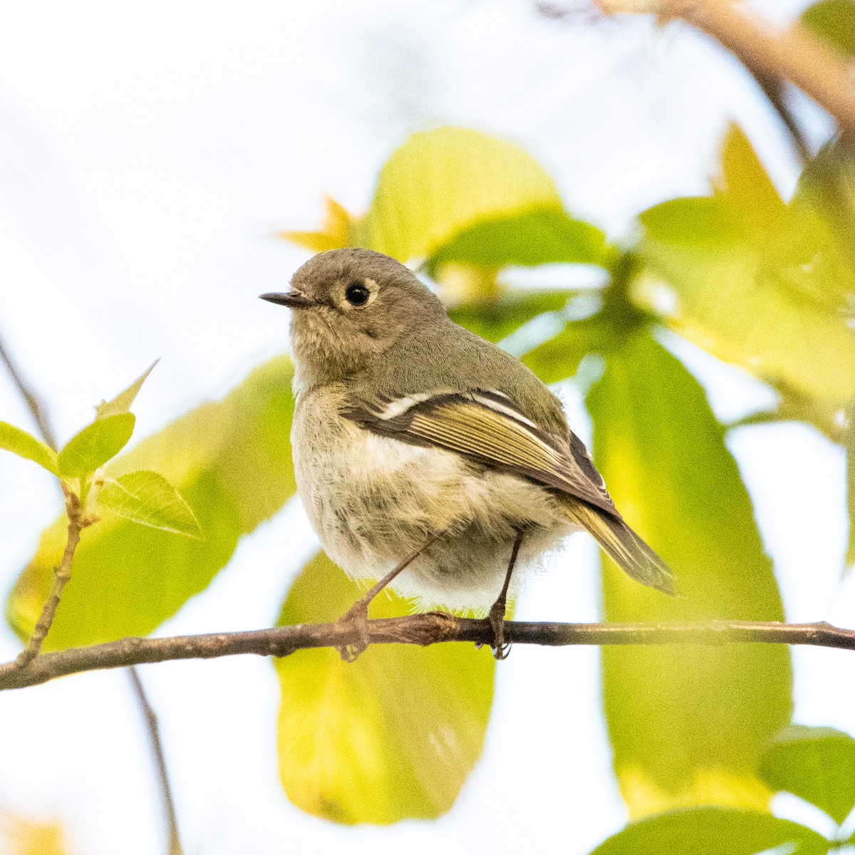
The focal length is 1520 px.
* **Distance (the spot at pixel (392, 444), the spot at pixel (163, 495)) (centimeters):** 9.7
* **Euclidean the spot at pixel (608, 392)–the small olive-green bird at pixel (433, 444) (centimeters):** 4.7
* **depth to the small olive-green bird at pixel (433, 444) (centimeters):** 30.3
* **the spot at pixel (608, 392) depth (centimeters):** 26.9
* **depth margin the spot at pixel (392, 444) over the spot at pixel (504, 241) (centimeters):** 4.9
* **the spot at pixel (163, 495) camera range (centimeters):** 21.6
